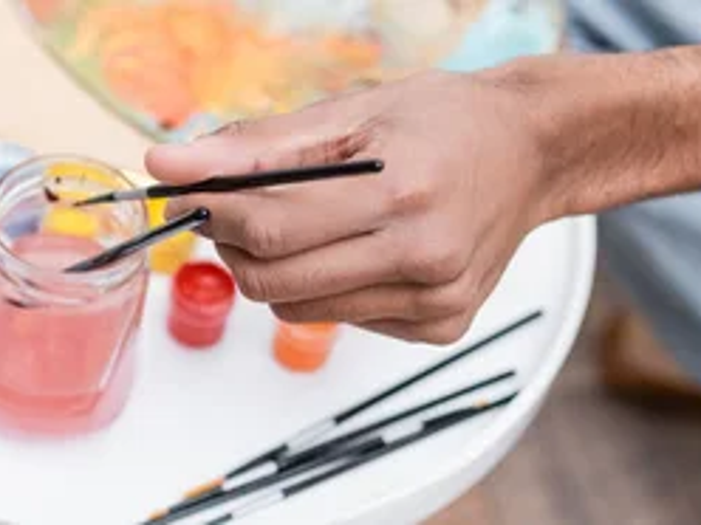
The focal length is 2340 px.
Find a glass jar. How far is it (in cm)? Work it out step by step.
Location: (55, 309)
Edge pixels: (43, 436), (66, 156)
Apparent size = sqrt((66 - 43)^2 + (436 - 156)^2) = 281 px
Real size ≈ 11.3 cm
Depth = focal length * real size / apparent size = 2340 * 11.3 / 281 = 94.1 cm
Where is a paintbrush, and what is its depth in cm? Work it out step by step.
Location: (354, 410)
Edge pixels: (185, 501), (541, 311)
Apparent size = sqrt((541 - 185)^2 + (501 - 311)^2) = 404 px
Real size ≈ 17.1 cm
Depth = focal length * real size / apparent size = 2340 * 17.1 / 404 = 99.0 cm
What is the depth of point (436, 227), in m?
0.88
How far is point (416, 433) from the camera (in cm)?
99.3
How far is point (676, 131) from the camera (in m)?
1.00
